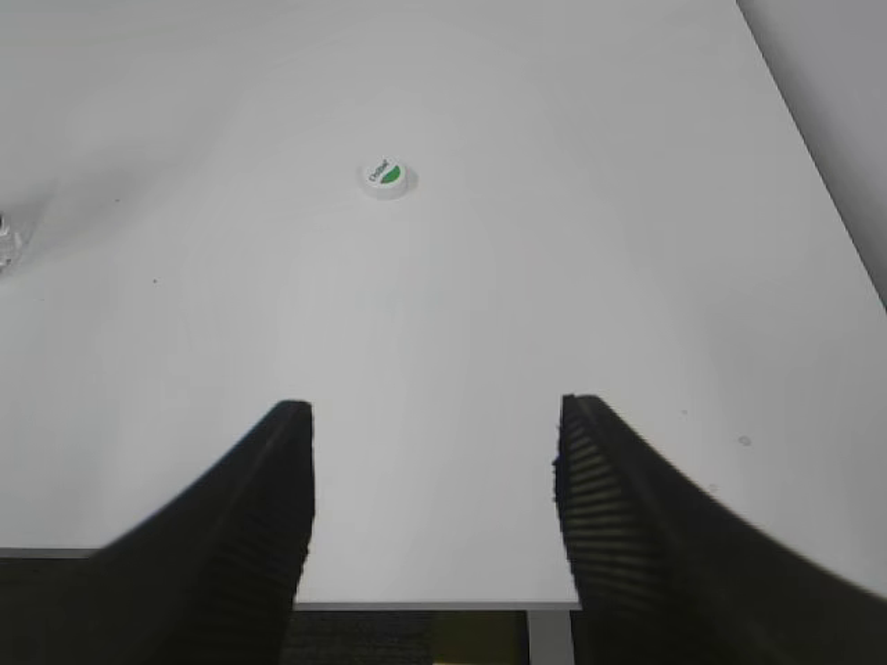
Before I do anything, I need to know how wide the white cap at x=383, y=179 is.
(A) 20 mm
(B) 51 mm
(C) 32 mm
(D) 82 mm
C
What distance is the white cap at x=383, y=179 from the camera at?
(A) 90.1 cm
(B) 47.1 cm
B
